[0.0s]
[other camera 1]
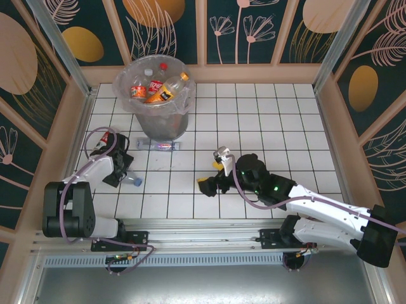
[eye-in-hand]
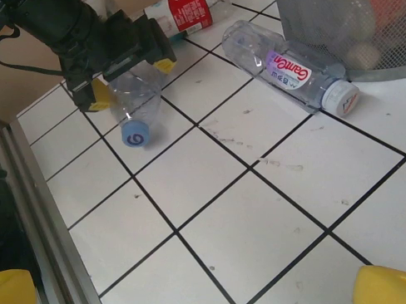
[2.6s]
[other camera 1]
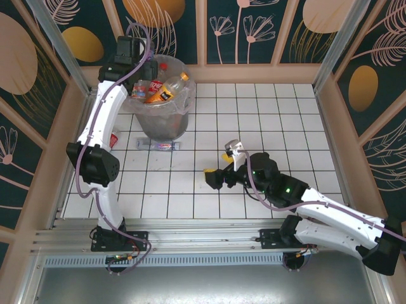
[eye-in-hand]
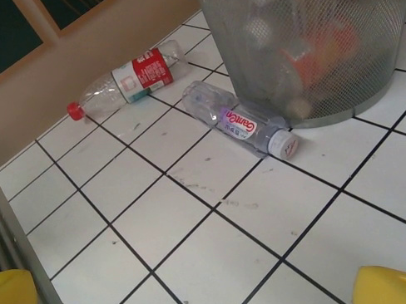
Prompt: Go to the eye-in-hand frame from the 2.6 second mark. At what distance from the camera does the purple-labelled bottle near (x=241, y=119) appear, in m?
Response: around 0.401 m

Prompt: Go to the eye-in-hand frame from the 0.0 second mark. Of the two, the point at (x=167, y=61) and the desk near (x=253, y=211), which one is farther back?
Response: the point at (x=167, y=61)

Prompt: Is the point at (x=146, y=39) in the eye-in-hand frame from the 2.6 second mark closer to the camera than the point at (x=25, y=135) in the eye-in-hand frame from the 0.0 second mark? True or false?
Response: false

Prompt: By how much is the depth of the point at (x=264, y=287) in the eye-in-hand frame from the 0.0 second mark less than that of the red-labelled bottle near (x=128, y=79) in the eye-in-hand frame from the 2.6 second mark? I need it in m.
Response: 0.282 m

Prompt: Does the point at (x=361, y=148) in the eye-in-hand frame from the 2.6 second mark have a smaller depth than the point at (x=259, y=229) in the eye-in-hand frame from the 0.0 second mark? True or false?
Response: false

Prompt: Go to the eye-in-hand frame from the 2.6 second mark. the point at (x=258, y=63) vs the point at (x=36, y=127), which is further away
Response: the point at (x=36, y=127)

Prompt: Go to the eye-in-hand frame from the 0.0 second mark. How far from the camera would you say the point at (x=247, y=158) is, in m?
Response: around 0.351 m

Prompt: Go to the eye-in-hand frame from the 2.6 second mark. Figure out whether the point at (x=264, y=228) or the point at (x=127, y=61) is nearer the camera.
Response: the point at (x=264, y=228)

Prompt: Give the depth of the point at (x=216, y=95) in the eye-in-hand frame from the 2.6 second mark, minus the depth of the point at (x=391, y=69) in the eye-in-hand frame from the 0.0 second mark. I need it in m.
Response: 0.108 m

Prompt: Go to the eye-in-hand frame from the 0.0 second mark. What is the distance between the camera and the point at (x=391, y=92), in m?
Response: around 0.344 m

